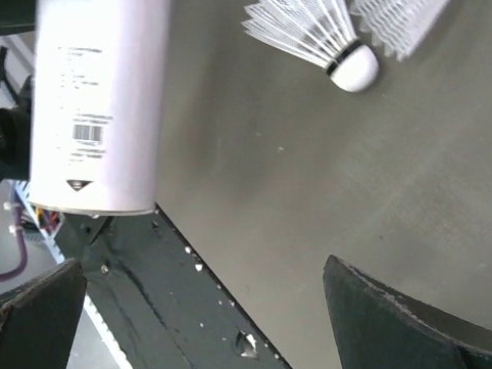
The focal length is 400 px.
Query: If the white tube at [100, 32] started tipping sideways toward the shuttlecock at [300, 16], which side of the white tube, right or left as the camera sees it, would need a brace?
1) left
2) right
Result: 2
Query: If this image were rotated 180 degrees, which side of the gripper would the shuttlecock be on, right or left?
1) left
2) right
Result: 1
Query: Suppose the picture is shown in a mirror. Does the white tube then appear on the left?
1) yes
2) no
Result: 2
